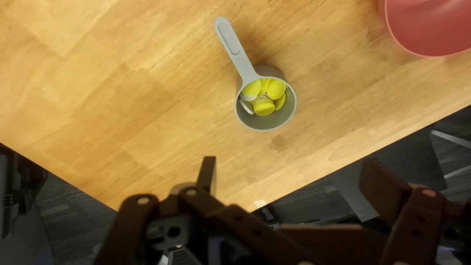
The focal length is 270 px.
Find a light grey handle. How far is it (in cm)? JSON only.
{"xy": [223, 28], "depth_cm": 31.1}
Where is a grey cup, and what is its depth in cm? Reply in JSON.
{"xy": [269, 122], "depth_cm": 40.2}
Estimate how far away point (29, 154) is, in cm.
48.2
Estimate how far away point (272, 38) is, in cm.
37.4
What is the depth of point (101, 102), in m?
0.426
